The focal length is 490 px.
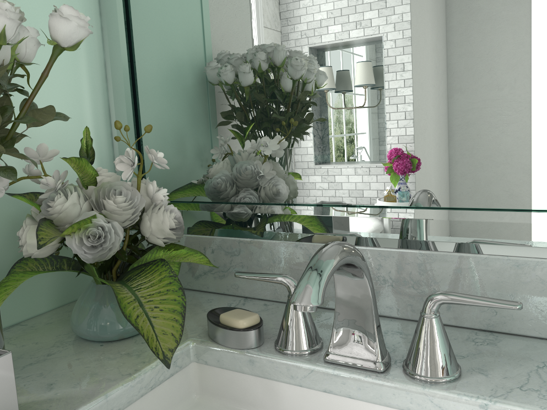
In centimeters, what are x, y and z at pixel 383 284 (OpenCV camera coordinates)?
(21, 15, 92)

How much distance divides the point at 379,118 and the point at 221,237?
17.3 inches

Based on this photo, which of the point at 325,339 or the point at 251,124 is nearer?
the point at 325,339

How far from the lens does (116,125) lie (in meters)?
0.79

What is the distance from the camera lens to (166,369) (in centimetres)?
82

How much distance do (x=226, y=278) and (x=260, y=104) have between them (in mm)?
394

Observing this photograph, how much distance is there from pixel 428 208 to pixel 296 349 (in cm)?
34

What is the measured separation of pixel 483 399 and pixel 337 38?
64cm

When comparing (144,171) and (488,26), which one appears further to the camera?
(144,171)

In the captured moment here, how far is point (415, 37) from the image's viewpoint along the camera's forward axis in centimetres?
83

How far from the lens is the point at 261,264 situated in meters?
1.05

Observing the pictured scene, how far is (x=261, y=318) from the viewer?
0.87 meters

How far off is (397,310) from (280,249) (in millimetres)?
263

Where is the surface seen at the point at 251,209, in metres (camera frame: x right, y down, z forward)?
(-0.05, 0.01, 1.04)

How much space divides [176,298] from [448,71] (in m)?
0.59

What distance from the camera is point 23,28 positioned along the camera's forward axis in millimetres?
802

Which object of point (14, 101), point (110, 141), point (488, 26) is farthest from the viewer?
point (110, 141)

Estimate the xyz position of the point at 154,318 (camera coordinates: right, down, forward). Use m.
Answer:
(-0.19, 0.18, 0.79)

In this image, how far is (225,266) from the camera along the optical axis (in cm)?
110

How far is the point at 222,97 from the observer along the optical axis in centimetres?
105

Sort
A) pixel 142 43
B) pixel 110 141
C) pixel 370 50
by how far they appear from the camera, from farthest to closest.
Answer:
pixel 110 141
pixel 142 43
pixel 370 50

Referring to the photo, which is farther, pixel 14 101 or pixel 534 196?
pixel 14 101

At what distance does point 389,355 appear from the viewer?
76 centimetres
